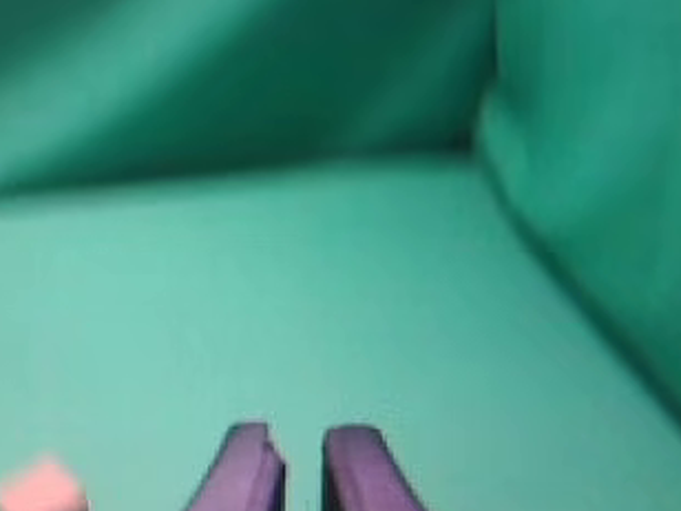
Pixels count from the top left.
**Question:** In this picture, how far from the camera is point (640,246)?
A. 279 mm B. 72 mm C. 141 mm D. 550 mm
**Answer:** D.

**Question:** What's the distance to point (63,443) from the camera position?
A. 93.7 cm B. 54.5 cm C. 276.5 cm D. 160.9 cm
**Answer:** B.

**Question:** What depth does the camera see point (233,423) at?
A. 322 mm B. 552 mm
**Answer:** B.

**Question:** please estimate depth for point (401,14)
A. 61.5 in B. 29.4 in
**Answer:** B.

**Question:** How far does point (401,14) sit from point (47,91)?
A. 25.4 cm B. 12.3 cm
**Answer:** A.

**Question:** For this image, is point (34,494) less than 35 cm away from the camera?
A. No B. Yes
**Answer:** A.

